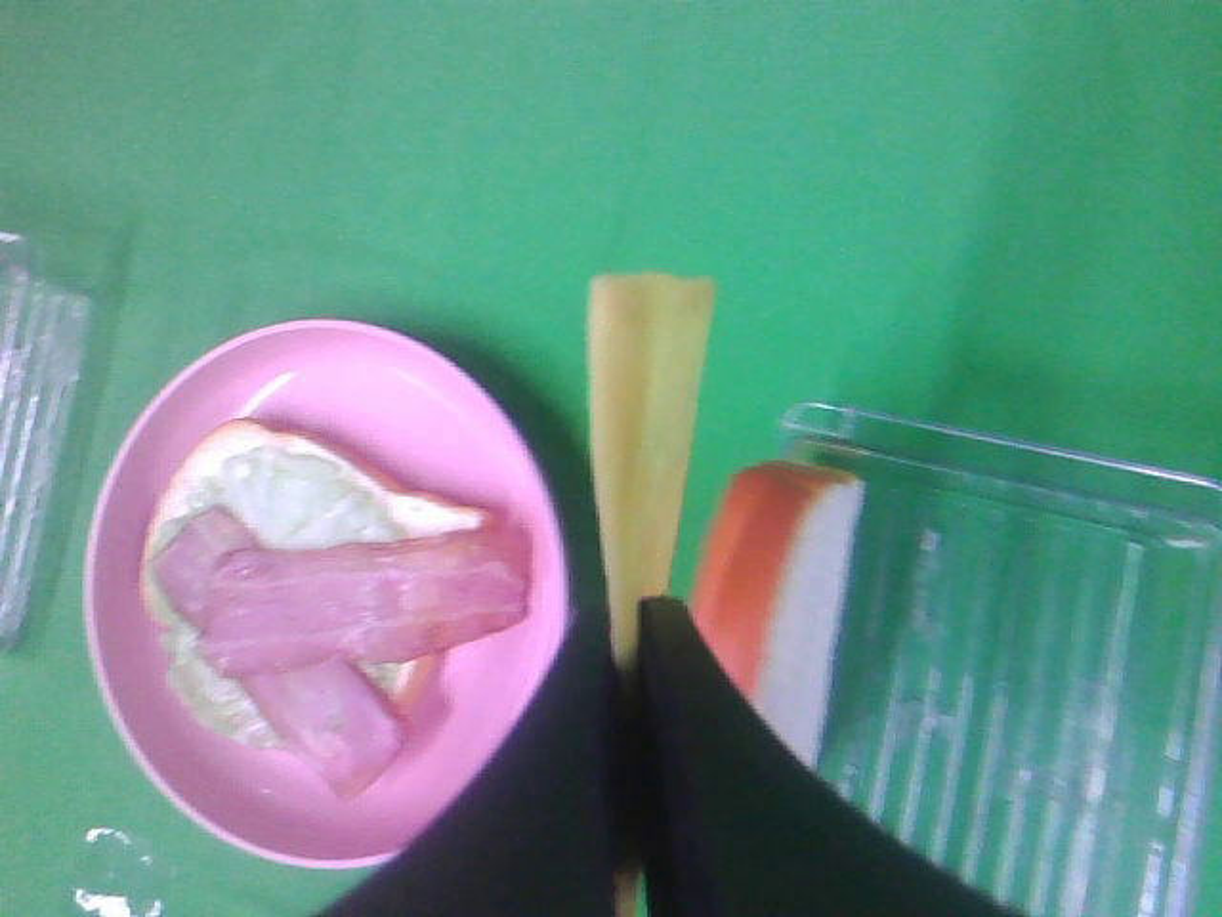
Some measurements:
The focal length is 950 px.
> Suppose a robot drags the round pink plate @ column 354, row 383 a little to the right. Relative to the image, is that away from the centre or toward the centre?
Toward the centre.
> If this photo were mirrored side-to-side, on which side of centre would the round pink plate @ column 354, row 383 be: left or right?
Right.
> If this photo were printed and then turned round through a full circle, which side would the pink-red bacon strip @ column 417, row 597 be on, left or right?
Left.
